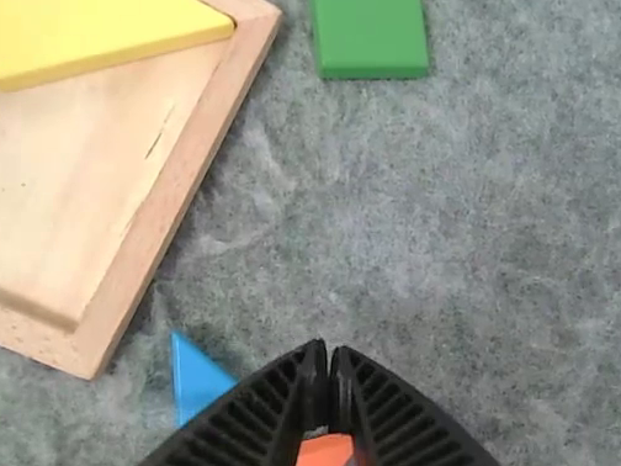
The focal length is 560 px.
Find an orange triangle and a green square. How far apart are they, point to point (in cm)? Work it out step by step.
Orange triangle: pixel (324, 455), depth: about 15.9 cm
Green square: pixel (369, 19), depth: about 17.7 cm
Offset across the image: about 13.3 cm
Depth offset = 17.7 - 15.9 = 1.8 cm
Straight-line distance = sqrt(offset across the image^2 + depth offset^2) = sqrt(13.3^2 + 1.8^2) = 13.4 cm
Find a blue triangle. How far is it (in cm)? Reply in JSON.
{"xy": [201, 381], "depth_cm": 15.4}
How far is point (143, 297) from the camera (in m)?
0.162
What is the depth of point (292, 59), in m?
0.180
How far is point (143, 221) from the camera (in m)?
0.157
